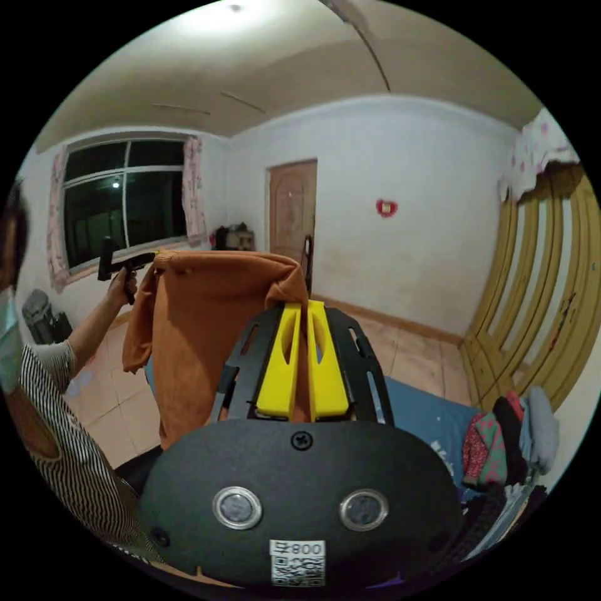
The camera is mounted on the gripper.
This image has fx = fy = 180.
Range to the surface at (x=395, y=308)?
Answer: About 2.568 metres
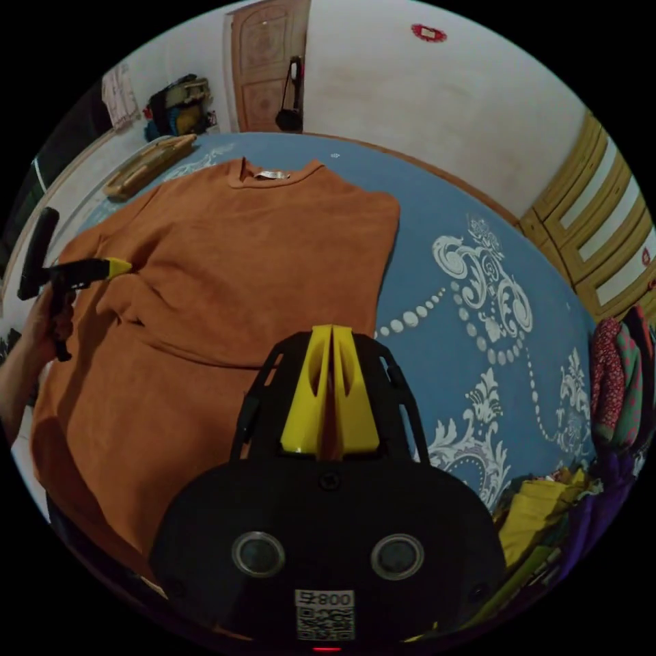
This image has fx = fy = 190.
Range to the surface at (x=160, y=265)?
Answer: About 0.258 metres
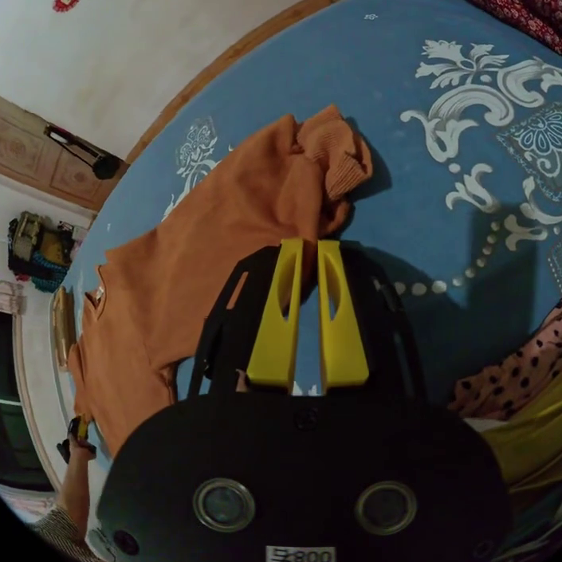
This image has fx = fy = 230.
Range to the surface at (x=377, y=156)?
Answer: About 0.207 metres
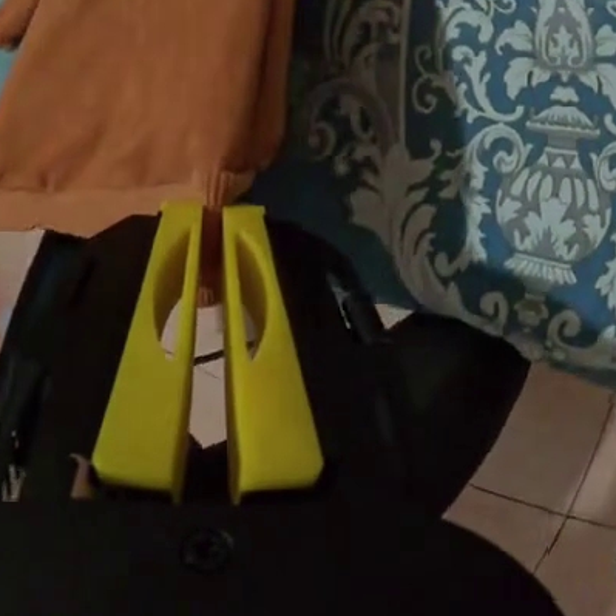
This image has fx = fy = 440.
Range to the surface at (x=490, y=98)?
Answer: About 0.302 metres
